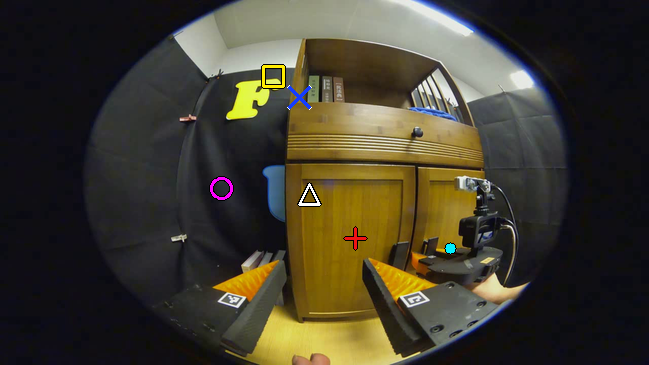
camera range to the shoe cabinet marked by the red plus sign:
32.9 centimeters
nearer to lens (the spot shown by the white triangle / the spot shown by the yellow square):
The spot shown by the white triangle
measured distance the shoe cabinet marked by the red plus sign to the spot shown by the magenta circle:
70.8 centimeters
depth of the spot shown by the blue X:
40.7 centimeters
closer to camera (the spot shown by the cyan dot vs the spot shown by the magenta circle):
The spot shown by the cyan dot
